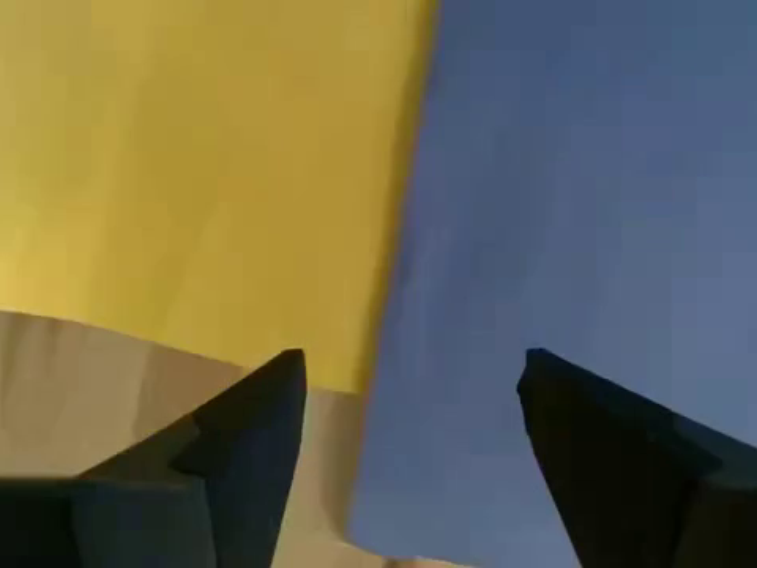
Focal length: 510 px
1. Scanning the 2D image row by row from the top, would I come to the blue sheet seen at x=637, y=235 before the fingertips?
yes
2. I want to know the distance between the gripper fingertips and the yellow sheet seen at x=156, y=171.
0.095 m
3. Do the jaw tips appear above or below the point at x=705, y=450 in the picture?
above
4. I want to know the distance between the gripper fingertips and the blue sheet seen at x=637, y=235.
0.084 m
